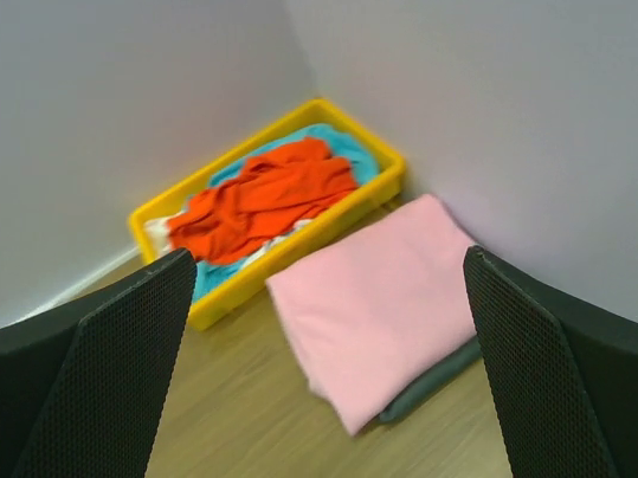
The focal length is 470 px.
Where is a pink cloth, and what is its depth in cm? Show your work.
Location: (372, 309)
Opposite edges: (349, 235), (421, 371)
Apparent size = √((421 - 349)² + (371 - 235)²) = 154 px
True size ≈ 18.9 cm
Depth = focal length × true size / apparent size = 470 × 18.9 / 154 = 57.7 cm
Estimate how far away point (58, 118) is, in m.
0.605
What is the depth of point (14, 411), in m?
0.070
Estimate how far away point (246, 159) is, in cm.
74.8
